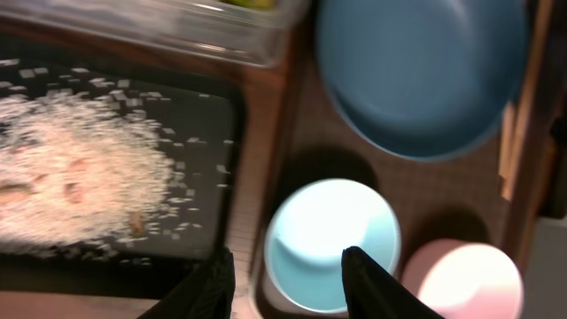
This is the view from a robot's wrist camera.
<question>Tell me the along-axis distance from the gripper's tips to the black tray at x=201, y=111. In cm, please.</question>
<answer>18.7 cm</answer>
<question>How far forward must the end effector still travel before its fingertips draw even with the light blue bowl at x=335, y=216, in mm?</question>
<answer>168 mm</answer>
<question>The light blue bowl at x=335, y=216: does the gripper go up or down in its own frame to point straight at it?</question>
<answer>Down</answer>
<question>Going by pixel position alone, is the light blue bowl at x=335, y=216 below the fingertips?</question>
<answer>No</answer>
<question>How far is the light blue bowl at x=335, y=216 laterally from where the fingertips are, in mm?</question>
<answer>Right 51 mm</answer>
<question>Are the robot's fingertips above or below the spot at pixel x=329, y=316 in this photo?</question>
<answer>Above</answer>
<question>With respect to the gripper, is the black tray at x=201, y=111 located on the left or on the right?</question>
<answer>Left</answer>
